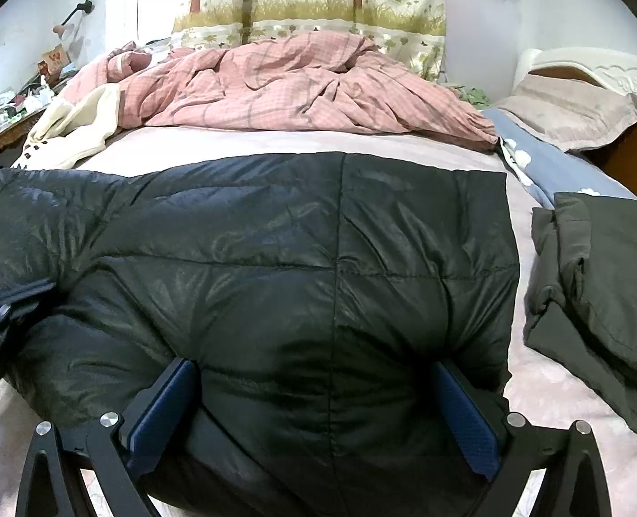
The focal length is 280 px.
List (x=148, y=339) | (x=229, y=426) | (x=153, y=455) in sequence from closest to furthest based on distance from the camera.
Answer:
(x=153, y=455) → (x=229, y=426) → (x=148, y=339)

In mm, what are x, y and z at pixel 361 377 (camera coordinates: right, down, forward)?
(15, 42, 90)

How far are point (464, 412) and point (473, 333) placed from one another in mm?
33

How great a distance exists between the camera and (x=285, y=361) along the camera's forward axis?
0.09m

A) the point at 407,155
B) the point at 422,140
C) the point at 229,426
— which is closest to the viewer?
the point at 229,426

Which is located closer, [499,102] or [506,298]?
[506,298]

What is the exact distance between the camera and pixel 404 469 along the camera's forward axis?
0.08 metres

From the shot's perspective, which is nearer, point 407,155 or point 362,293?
point 362,293

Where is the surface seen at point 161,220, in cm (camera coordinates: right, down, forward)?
(-7.6, -2.0, 11.8)

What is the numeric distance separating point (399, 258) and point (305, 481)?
3.48 inches

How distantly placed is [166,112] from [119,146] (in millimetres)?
145

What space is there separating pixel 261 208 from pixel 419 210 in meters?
0.07

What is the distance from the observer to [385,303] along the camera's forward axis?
0.307 ft

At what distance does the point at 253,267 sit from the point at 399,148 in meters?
0.41

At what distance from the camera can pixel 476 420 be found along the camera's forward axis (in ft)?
0.20

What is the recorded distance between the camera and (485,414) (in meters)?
0.06

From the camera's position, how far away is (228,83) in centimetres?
56.8

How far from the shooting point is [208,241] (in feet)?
0.36

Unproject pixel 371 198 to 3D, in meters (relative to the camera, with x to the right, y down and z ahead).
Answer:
(0.022, -0.025, 0.113)

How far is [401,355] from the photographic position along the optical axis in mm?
93

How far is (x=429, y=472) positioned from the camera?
74 mm

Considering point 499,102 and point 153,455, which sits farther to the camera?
point 499,102

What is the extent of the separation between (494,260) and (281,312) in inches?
3.49
